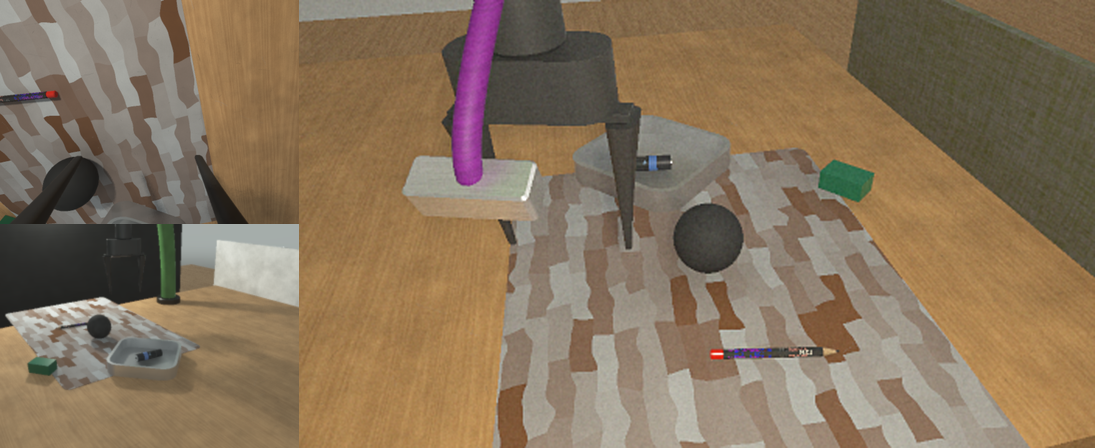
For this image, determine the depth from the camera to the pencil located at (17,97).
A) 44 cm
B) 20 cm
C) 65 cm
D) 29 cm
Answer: B) 20 cm
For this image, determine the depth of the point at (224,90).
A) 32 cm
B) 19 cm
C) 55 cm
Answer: B) 19 cm
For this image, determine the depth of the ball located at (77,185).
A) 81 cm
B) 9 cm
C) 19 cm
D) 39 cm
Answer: C) 19 cm
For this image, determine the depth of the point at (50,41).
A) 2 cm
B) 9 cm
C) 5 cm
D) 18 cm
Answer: D) 18 cm
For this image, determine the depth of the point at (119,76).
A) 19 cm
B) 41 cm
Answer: A) 19 cm
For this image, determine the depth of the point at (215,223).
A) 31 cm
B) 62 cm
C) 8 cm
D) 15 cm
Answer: A) 31 cm
